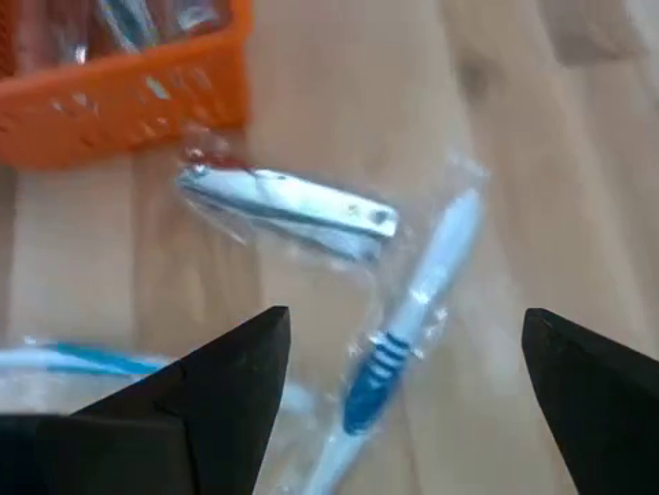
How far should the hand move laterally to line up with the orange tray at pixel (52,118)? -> 105 mm to the left
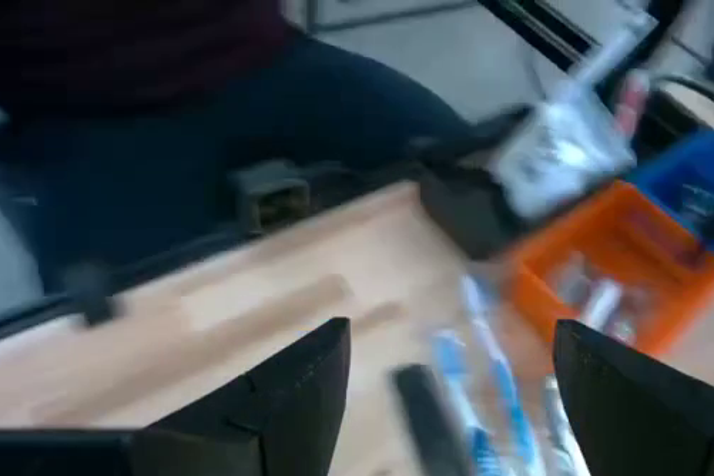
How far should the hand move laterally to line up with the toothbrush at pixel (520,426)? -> 67 mm to the right
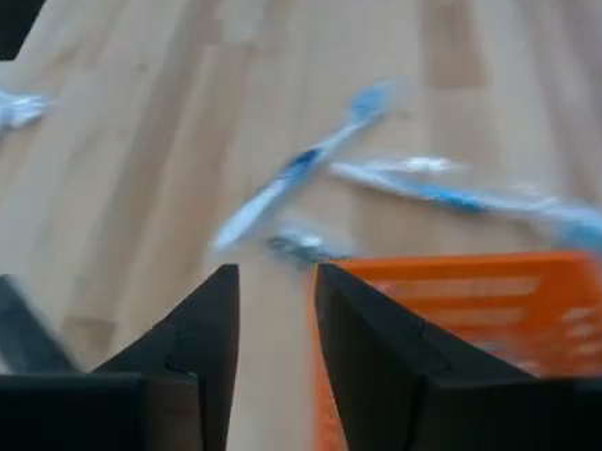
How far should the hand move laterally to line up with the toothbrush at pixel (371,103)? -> 83 mm to the right
